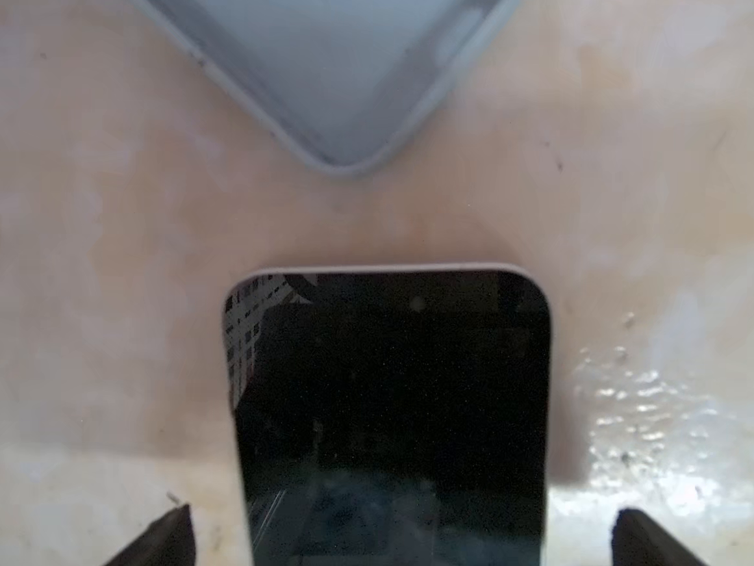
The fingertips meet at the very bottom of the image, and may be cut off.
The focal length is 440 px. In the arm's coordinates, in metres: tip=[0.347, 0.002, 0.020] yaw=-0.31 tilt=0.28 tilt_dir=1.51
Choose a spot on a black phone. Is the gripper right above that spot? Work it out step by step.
Black phone: at (391, 442)
Where the gripper would land: (404, 492)
Error right in the picture ≈ -0.002 m
Error up in the picture ≈ 0.013 m
Picture right, in the arm's axes = (cos(yaw), sin(yaw)) = (cos(-0.31), sin(-0.31)) = (0.952, -0.305)
Picture up, in the arm's axes = (-sin(yaw), cos(yaw)) = (0.305, 0.952)
Move = error right × picture right + error up × picture up = -0.002 × (0.952, -0.305) + 0.013 × (0.305, 0.952) = (0.002, 0.013) m
New position = tip + move = (0.347, 0.002) + (0.002, 0.013) = (0.349, 0.015) m
Distance to move = √(0.002² + 0.013²) = 0.013 m
Lined up (within 0.02 m)? 0.013 < 0.02, so yes
